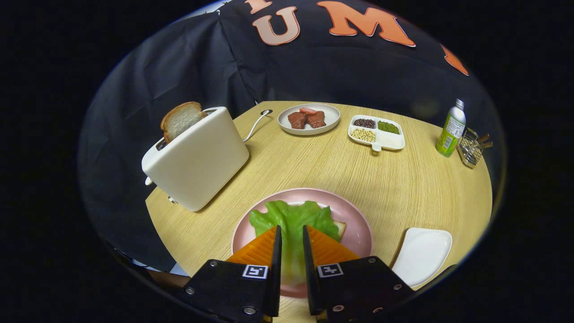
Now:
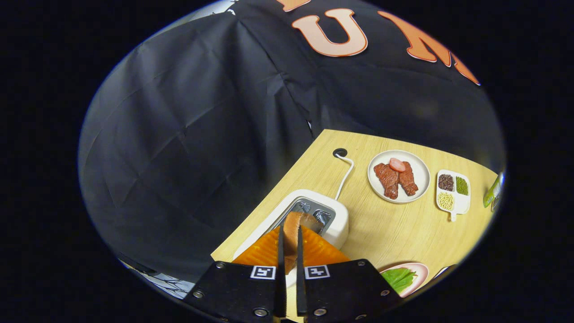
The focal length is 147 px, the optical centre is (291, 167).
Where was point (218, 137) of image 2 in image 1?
hidden
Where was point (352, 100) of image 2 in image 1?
[289, 78]
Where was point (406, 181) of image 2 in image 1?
[314, 120]
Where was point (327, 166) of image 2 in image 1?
[251, 121]
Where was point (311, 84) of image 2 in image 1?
[260, 68]
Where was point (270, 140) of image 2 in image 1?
hidden
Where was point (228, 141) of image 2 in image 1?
hidden
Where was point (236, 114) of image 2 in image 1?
[194, 91]
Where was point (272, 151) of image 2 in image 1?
hidden
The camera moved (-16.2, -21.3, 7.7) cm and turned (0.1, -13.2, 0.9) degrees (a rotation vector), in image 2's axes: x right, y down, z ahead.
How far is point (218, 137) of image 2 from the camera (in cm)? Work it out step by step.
Same point in image 1: hidden, so can't triangulate
Depth ≈ 66.2 cm
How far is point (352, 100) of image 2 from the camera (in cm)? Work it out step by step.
Same point in image 1: (289, 78)
Lens distortion: too large to triangulate
Depth ≈ 63.3 cm
